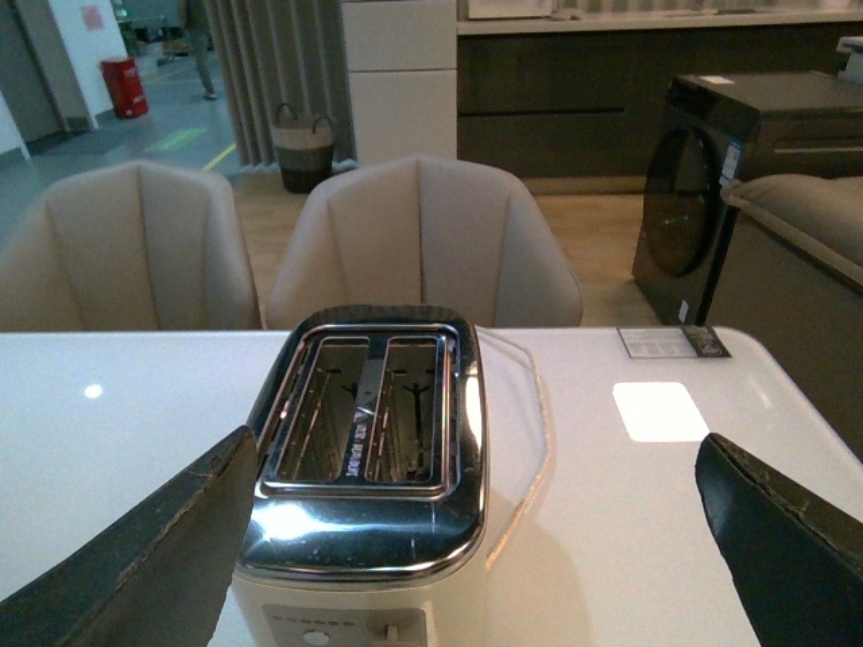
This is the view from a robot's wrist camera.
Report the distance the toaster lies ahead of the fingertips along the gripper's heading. Roughly 9.9 centimetres
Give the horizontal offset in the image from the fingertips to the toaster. Left: 4.2 centimetres
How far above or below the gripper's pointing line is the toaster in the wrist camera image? Down: 16.0 centimetres
